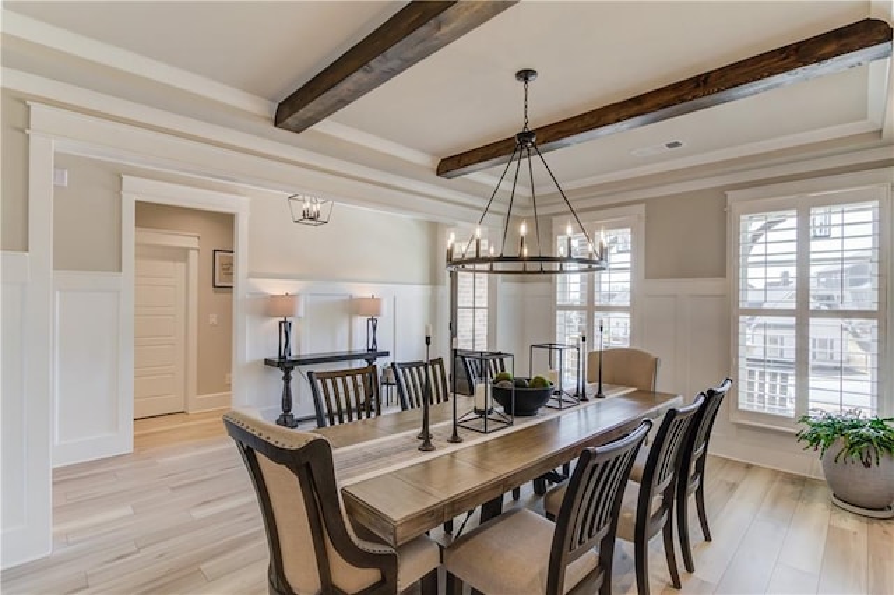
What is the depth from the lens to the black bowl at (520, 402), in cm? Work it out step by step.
Edges: (492, 391), (551, 393)
Actual span across the view ≈ 34.2 cm
Apparent span = sqrt((551 - 492)^2 + (393 - 391)^2) = 59 px
Focal length ≈ 450 px
Depth = focal length * actual span / apparent span = 450 * 34.2 / 59 = 260.8 cm
